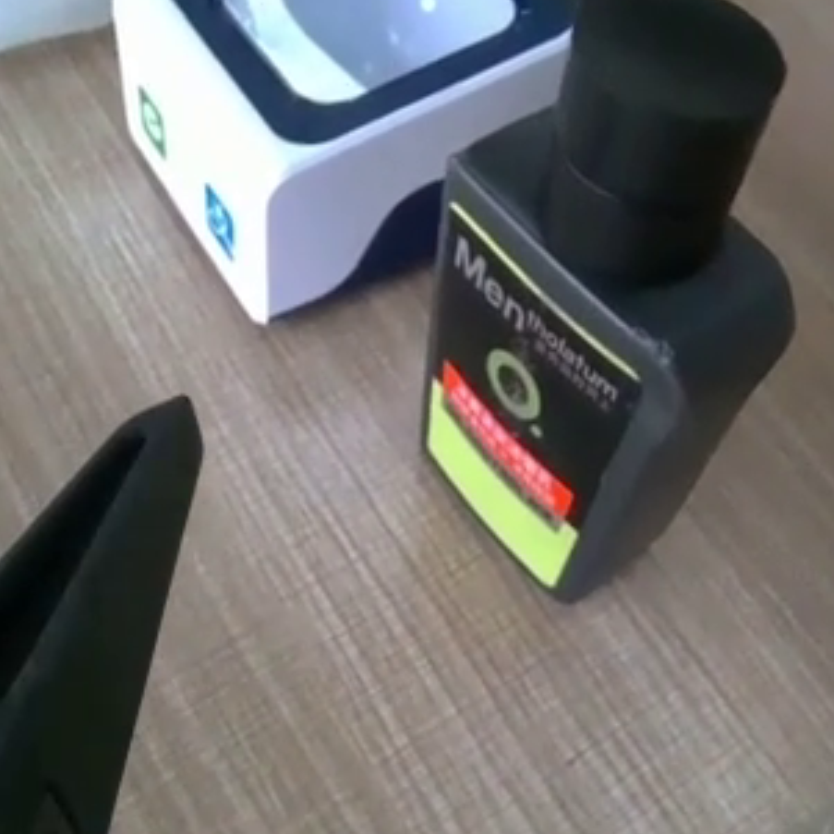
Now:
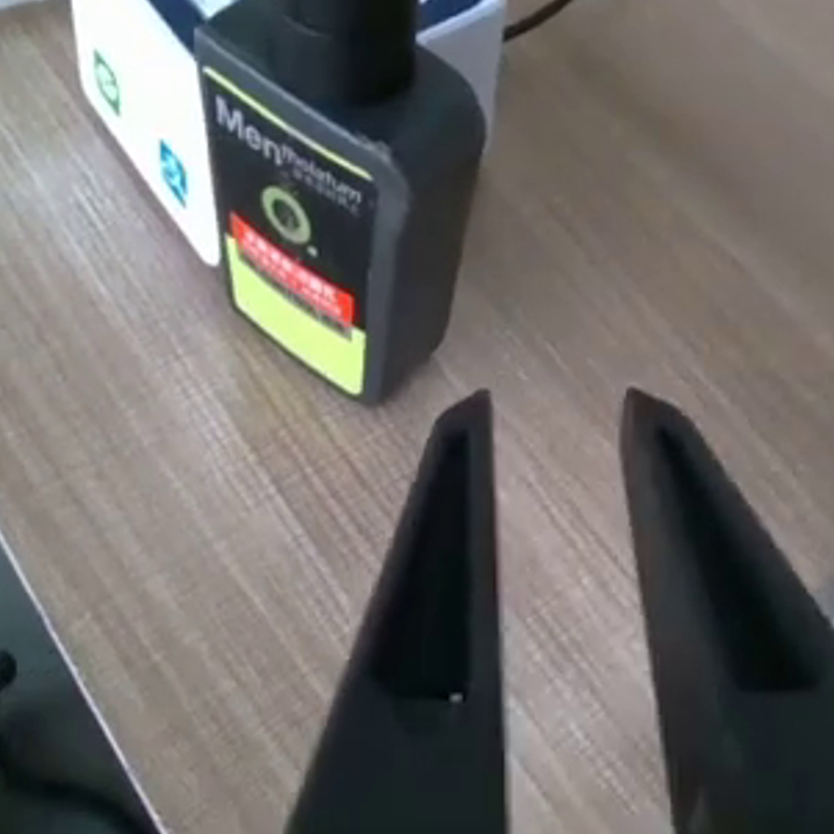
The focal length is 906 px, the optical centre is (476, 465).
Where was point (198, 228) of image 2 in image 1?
[245, 283]
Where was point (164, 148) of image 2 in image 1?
[212, 194]
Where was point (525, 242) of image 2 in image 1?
hidden
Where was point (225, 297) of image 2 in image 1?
[269, 353]
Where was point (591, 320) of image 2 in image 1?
hidden
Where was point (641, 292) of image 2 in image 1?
hidden
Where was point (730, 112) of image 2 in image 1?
out of view
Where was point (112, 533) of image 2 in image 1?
hidden
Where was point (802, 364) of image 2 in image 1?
out of view
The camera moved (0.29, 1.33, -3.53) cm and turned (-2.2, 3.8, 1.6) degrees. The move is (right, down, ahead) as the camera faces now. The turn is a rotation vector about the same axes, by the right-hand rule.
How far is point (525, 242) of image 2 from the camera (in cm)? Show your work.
Match in image 1: hidden, so can't triangulate
Depth by eye ≈ 32.1 cm
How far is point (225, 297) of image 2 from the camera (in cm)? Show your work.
Match in image 1: (269, 353)
Lens distortion: small
Corrected for the turn = (269, 353) rotated by (2.2, -3.8, -1.6) degrees = (200, 322)
Parallax in x = 200 - 225 = -25 px
Pixels from centre = 200 - 476 = -276 px
Depth = (focal length * move right - pixels from centre * move ahead) / parallax = (906 * 0.29 - (-276) * (-3.53)) / (-25) = (262.74 - 974.28) / (-25) = -711.54 / (-25) = 28.5 cm
